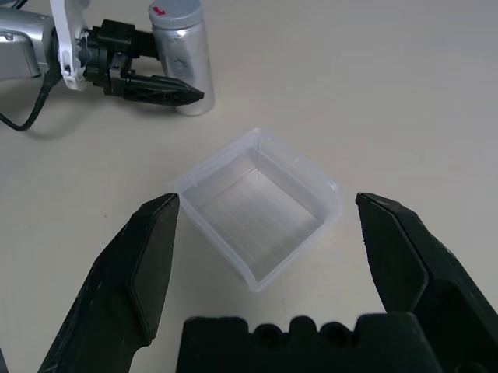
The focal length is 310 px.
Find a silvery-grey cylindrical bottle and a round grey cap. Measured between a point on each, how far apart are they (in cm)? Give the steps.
Silvery-grey cylindrical bottle: at (179, 26), depth ≈ 29.8 cm
Round grey cap: at (166, 13), depth ≈ 29.1 cm
Offset across the image ≈ 1.4 cm
Depth offset = 29.8 − 29.1 = 0.7 cm
Total distance = √(offset across the image² + depth offset²) = √(1.4² + 0.7²) = 1.6 cm
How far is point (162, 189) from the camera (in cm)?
29.9
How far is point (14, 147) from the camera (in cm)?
35.0
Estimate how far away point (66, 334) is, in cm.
6.5
